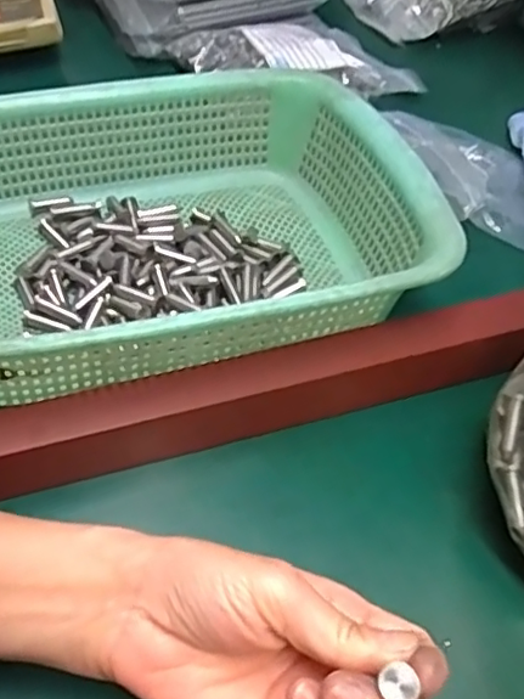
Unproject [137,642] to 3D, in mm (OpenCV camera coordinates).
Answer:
(-44, 102, 232)

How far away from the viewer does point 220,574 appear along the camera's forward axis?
0.758 ft

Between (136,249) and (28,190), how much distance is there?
0.092 meters

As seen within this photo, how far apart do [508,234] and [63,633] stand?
397 mm

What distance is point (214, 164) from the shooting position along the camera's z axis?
0.486 metres

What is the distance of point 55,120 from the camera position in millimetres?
422

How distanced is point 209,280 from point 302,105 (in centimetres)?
15.0

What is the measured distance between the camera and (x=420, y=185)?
38.6 cm

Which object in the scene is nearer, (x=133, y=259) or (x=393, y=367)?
(x=393, y=367)

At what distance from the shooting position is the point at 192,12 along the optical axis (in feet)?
1.990

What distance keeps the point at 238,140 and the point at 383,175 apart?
4.62 inches

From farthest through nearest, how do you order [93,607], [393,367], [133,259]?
[133,259], [393,367], [93,607]

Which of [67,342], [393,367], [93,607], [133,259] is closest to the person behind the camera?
[93,607]

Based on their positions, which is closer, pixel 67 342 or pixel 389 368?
pixel 67 342

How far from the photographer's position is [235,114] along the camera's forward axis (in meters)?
0.466

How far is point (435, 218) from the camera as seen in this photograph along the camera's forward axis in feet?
1.222

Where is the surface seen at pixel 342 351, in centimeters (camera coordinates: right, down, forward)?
(3.9, 0.1, 35.5)

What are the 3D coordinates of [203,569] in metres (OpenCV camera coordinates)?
(-0.022, 0.077, 0.235)

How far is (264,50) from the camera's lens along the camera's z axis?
1.871 ft

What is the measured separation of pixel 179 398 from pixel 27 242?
0.176 metres

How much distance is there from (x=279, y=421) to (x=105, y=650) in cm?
15.6

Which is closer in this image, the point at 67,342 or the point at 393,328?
the point at 67,342

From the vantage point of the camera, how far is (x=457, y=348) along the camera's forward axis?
1.209 feet
